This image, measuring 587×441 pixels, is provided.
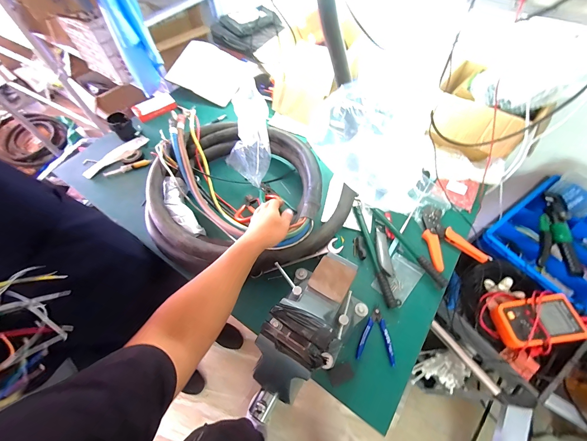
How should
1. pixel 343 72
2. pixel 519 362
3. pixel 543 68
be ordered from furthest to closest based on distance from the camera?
pixel 543 68 > pixel 519 362 > pixel 343 72

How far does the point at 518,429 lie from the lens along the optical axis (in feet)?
3.290

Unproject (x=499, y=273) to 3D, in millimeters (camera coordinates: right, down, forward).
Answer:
(569, 145, 728)

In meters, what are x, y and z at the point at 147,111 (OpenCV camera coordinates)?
(-0.582, -0.434, 1.051)

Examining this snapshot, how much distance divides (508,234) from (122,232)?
3.816ft

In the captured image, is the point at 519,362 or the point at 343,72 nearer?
the point at 343,72

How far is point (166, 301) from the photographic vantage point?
1.191ft

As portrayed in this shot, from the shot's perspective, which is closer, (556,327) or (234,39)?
(556,327)

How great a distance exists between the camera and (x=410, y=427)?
3.952ft

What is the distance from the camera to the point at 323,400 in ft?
4.137

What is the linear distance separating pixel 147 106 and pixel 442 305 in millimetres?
1257

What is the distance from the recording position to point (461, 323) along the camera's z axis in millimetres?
695

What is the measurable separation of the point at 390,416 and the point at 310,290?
28.9cm

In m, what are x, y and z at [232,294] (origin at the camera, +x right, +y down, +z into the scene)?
(-0.096, 0.116, 0.418)

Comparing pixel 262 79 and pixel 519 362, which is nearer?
pixel 519 362

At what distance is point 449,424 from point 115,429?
58.09 inches

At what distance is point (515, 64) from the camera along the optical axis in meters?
0.790

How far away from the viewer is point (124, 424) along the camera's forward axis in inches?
8.12

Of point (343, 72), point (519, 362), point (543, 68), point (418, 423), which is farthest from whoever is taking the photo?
point (418, 423)

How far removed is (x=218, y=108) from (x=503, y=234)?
1148 millimetres

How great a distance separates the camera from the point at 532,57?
764 mm

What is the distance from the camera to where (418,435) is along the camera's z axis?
118.3 cm

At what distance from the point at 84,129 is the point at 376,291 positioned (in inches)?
81.25
